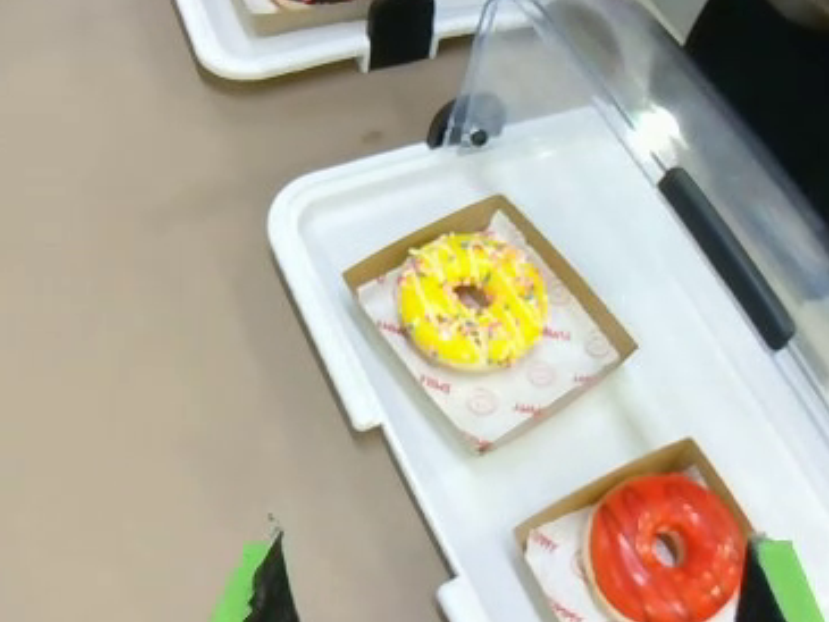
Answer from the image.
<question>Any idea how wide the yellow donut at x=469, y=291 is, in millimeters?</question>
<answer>94</answer>
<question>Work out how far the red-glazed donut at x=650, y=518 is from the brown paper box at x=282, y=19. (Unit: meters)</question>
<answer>0.458</answer>
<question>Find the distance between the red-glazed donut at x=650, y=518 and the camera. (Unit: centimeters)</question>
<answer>45.1</answer>
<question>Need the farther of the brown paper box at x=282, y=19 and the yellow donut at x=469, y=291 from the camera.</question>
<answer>brown paper box</answer>
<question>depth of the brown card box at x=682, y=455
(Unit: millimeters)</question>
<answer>481</answer>
